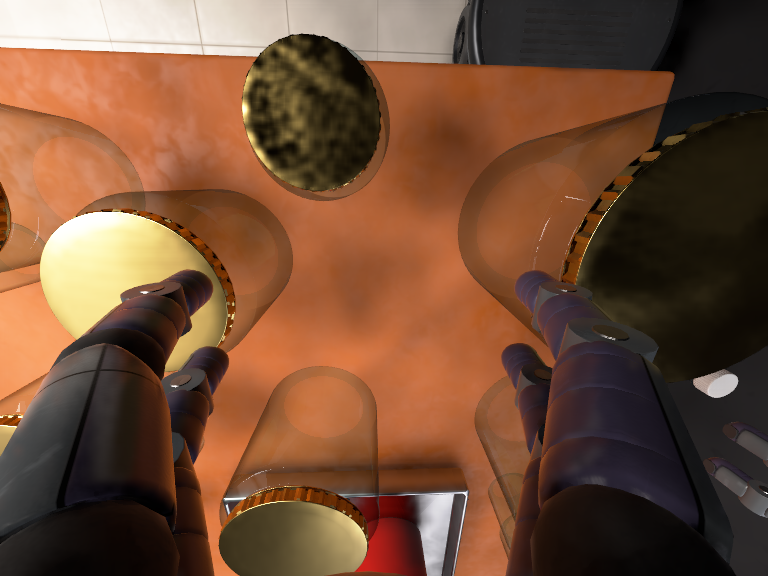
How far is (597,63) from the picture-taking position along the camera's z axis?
801 millimetres

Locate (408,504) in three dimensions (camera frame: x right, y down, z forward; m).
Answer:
(0.059, 0.518, 0.665)

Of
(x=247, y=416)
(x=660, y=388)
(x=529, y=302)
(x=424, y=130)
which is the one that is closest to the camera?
(x=660, y=388)

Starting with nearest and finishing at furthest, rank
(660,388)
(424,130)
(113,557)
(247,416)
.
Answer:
(113,557) → (660,388) → (424,130) → (247,416)

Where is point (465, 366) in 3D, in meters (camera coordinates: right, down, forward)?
(0.164, 0.158, 0.559)

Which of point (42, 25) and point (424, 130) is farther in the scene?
point (42, 25)

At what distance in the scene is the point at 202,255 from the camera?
0.259m

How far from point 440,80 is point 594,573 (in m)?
0.483

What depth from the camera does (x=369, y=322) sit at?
515mm

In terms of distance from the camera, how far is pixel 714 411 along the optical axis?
0.868 meters

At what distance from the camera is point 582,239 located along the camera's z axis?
0.705ft

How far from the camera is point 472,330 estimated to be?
53.0cm

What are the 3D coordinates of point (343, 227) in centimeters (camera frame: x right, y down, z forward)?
(-6.6, -9.8, 45.2)

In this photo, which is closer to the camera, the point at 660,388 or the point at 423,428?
the point at 660,388

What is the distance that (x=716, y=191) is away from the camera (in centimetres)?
20.0

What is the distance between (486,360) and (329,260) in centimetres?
36.4

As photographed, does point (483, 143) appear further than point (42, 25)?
No

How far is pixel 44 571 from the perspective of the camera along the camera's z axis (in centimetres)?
3.0

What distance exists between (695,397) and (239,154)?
1.456 meters

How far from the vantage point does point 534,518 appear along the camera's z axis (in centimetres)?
7.7

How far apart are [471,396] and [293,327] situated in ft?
1.285

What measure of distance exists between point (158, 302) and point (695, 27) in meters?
1.628

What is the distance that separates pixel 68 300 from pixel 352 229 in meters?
0.332
